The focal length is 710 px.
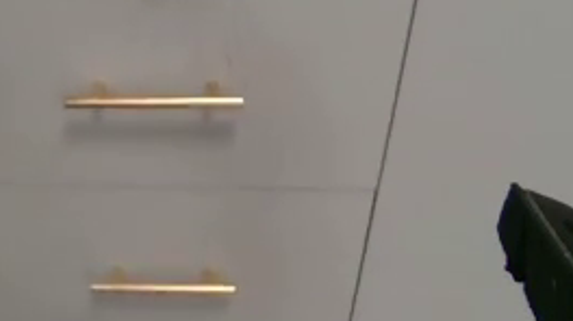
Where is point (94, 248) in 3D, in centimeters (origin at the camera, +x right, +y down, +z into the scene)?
(-19.8, 9.0, 70.6)

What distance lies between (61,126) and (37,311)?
0.267 m

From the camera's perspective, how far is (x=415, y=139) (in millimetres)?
661

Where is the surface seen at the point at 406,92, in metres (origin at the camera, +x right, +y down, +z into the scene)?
(0.098, -0.056, 0.627)

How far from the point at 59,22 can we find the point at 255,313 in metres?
0.402

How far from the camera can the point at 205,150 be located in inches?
25.33

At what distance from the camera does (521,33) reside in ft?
1.977

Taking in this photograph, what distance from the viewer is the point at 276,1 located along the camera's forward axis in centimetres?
55.6

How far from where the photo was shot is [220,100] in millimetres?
594

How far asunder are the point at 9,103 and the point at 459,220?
443mm

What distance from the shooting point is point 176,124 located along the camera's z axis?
620mm

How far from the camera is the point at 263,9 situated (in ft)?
1.832

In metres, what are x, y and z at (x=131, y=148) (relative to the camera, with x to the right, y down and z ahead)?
(-0.141, -0.011, 0.630)

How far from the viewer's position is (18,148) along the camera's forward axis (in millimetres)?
616

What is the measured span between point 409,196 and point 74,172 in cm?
31.8

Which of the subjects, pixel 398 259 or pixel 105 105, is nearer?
pixel 105 105

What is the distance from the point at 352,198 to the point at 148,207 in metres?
0.197

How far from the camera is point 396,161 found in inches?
26.61

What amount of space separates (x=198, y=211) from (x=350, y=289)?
204 mm
